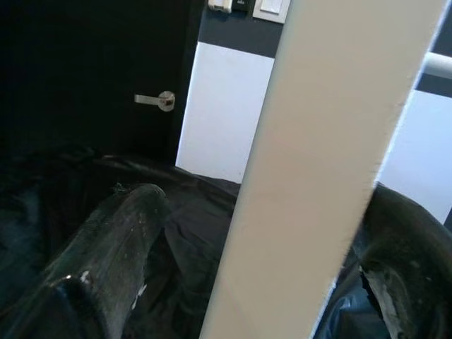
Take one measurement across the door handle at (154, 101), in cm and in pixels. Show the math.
Physical span ≈ 12.3 cm
Edges: (135, 101), (174, 101)
Span in the image = 174 - 135 = 39 px
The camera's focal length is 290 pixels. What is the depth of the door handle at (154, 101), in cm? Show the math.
Distance = focal length · physical span / span in the image = 290 · 12.3 / 39 = 91.5 cm
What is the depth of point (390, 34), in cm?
6.8
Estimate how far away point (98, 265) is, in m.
0.06
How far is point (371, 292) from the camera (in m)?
0.08
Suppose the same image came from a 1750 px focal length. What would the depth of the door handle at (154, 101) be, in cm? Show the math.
Distance = focal length · physical span / span in the image = 1750 · 12.3 / 39 = 551.9 cm
